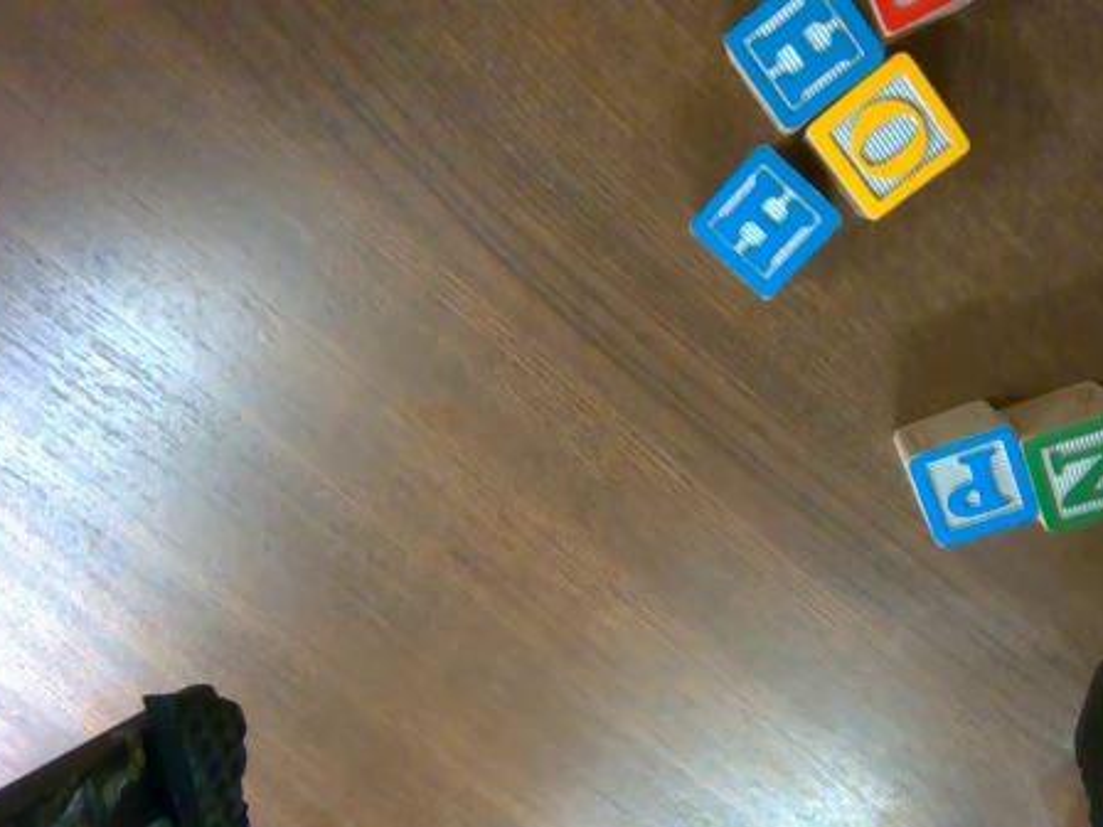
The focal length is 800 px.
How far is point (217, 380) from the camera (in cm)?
29.3
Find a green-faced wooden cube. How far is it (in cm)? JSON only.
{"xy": [1074, 427], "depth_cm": 21.7}
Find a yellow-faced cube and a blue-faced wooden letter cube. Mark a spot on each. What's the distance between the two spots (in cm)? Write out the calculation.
Yellow-faced cube: pixel (890, 139), depth ≈ 20.5 cm
Blue-faced wooden letter cube: pixel (769, 220), depth ≈ 21.5 cm
Difference across the image ≈ 3.5 cm
Depth difference = 21.5 − 20.5 = 1.0 cm
Straight-line distance = √(difference across the image² + depth difference²) = √(3.5² + 1.0²) = 3.6 cm
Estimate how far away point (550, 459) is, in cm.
27.9
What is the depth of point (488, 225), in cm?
25.8
